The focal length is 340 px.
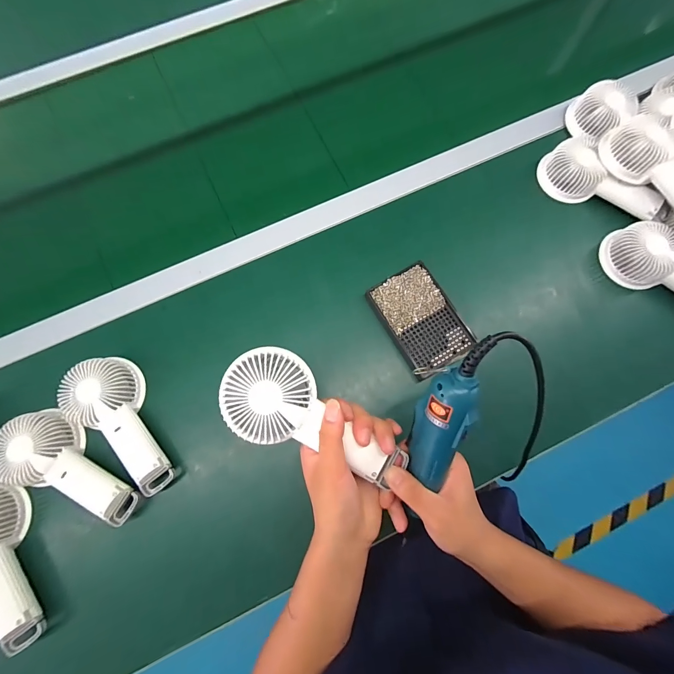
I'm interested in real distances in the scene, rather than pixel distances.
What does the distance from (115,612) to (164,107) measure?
71.7 cm

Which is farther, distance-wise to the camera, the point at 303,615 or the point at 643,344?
the point at 643,344

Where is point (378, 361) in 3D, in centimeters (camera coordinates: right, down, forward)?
(5.6, 3.3, 44.4)

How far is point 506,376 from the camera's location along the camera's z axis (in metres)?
0.416

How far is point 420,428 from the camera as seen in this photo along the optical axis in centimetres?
29.2

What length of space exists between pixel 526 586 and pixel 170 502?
1.279ft

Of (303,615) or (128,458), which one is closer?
(303,615)

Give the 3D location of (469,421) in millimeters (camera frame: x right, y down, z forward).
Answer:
(102, 65, 258)

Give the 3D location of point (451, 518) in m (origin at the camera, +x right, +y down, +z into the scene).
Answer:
(0.101, 0.161, 0.298)

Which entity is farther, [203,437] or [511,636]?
[203,437]

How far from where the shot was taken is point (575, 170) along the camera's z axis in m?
0.475

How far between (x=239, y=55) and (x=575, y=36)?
108.9 centimetres

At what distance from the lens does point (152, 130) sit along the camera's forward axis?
1.812ft

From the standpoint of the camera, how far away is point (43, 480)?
379 mm

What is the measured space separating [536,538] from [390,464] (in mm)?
338

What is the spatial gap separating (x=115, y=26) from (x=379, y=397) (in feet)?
3.354

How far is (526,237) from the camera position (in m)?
0.486

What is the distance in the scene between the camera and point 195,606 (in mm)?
381

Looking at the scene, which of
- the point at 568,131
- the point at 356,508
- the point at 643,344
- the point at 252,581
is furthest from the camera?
the point at 568,131

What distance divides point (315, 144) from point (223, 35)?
0.958ft

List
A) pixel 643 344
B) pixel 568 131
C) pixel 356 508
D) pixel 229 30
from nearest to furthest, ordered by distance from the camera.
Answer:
1. pixel 356 508
2. pixel 643 344
3. pixel 568 131
4. pixel 229 30

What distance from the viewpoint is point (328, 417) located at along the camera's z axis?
0.287m

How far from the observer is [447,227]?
48.2 cm
